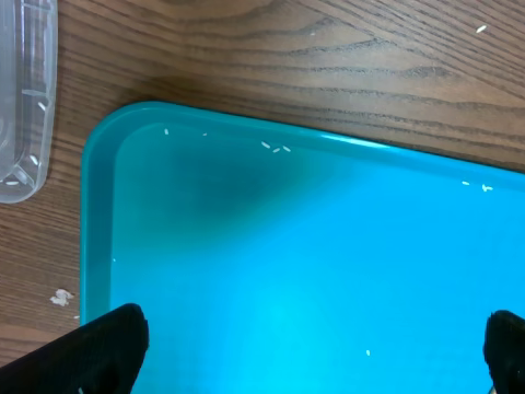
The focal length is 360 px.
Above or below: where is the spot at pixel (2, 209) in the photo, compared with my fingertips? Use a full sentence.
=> The spot at pixel (2, 209) appears above the fingertips in the photo.
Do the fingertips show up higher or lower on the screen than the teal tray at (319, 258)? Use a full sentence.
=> The fingertips are lower in the photo.
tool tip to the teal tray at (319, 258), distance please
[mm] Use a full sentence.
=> The gap from the gripper tips to the teal tray at (319, 258) is around 178mm.
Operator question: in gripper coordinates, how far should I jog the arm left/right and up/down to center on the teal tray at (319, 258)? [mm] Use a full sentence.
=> In the tool frame, pointing the fingers straight at the teal tray at (319, 258) calls for a shift of 2mm right and 90mm down.
